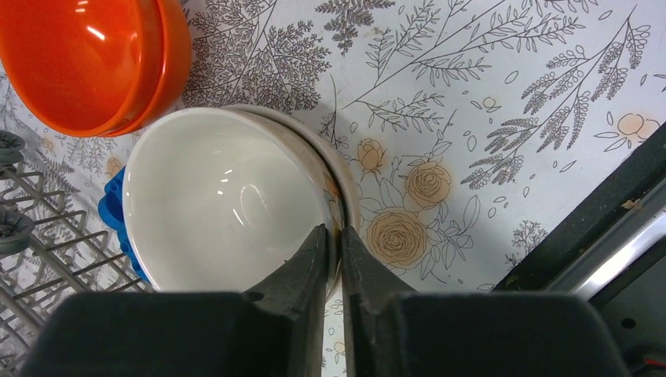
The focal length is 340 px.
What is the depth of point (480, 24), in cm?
18.1
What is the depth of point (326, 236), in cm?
13.3
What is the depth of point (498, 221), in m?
0.198
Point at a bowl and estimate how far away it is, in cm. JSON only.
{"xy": [232, 192], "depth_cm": 19.3}
